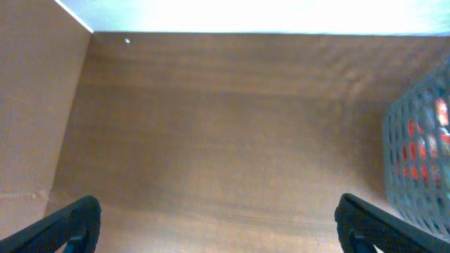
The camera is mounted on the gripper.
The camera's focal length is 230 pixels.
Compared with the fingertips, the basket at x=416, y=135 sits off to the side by 27.8 cm to the right.
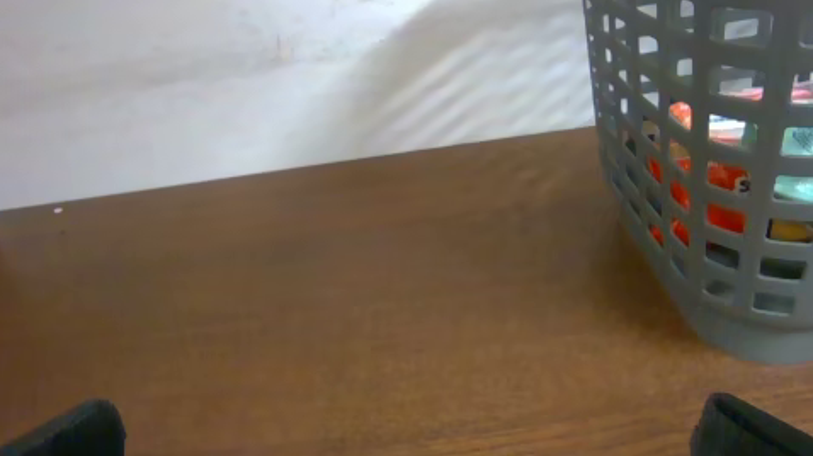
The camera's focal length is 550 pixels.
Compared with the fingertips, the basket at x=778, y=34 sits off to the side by 13.2 cm to the right.
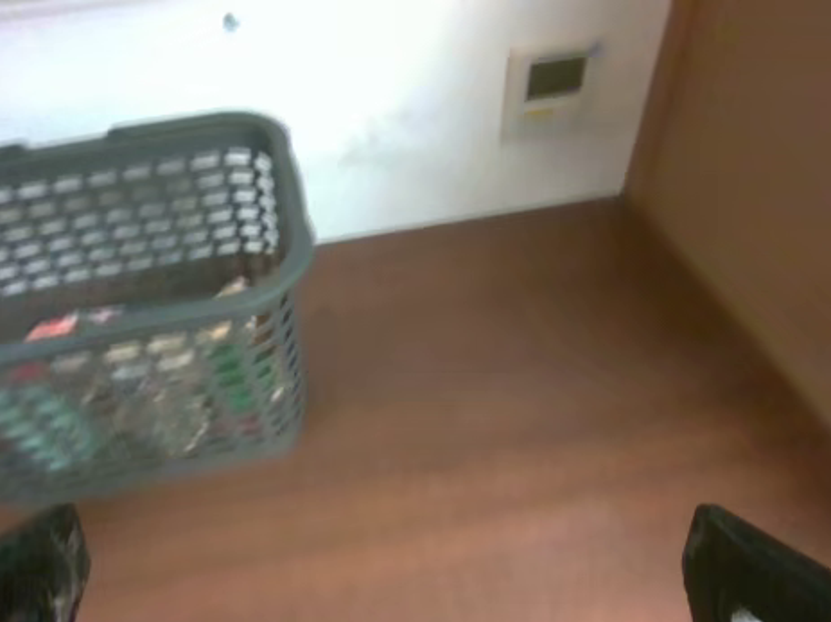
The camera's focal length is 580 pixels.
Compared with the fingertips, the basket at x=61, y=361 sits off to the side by 24.8 cm to the left.
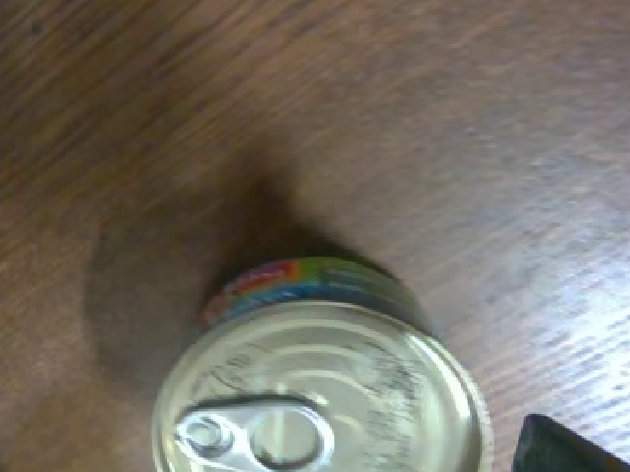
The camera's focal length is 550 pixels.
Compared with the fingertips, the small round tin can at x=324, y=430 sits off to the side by 1.8 cm to the right.
